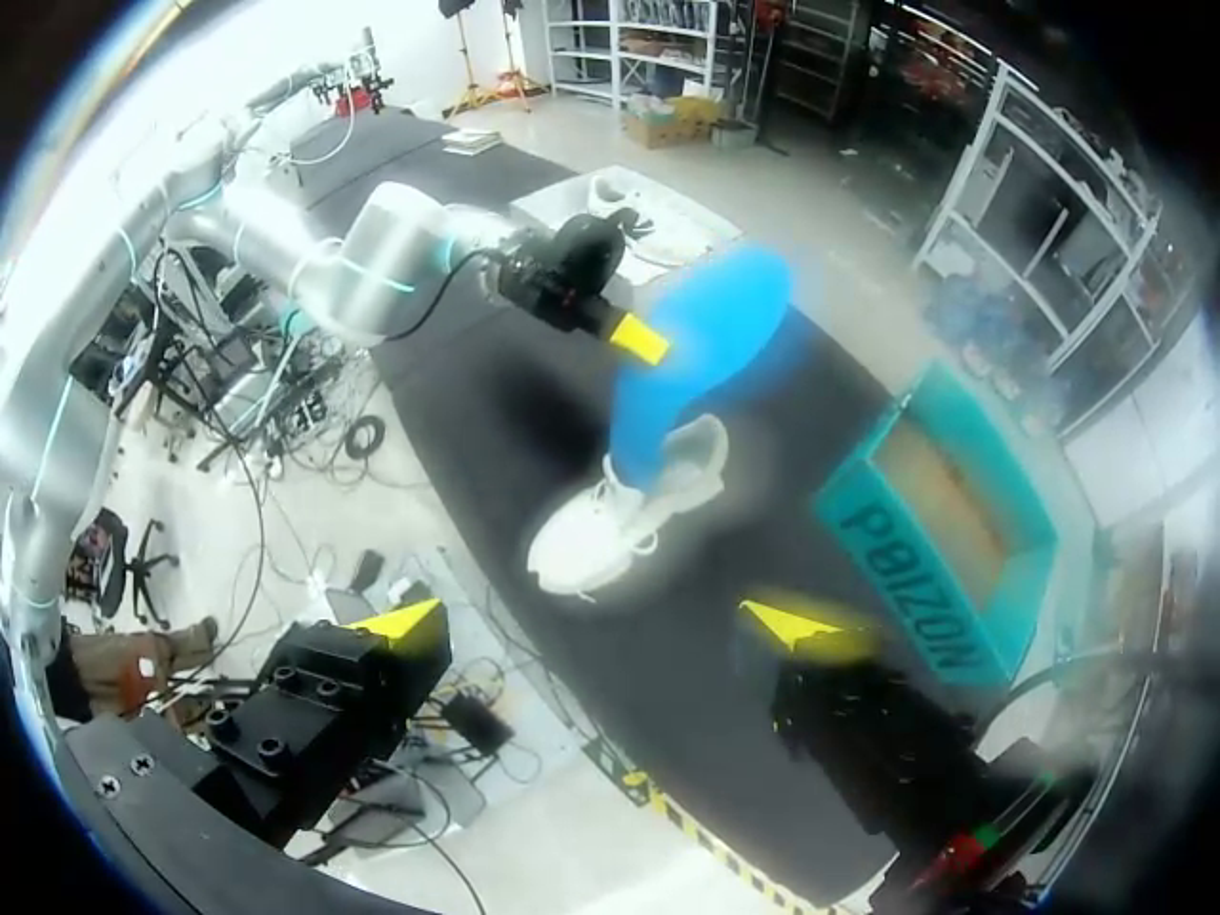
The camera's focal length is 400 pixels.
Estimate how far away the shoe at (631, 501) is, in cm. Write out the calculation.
True size: about 27.2 cm
Edge pixels: (540, 583), (720, 424)
Size in pixels = sqrt((720 - 540)^2 + (583 - 424)^2) = 240 px
Depth = focal length * true size / size in pixels = 400 * 27.2 / 240 = 45.3 cm
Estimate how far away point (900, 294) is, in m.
1.792
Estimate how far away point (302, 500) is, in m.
1.360
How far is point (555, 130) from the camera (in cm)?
271.6
